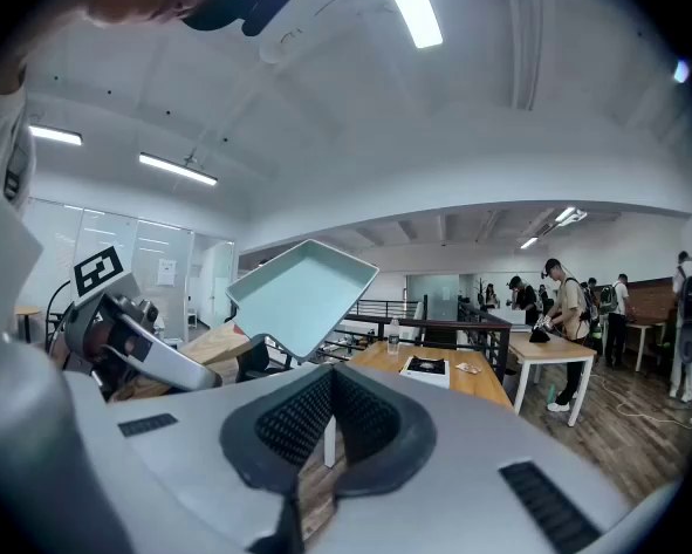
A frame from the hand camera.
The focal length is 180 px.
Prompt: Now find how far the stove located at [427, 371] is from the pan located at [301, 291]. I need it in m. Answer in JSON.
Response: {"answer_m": 0.91}

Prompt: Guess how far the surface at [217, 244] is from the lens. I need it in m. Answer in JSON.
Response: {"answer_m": 3.57}

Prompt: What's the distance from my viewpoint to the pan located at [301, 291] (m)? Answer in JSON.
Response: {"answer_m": 0.28}

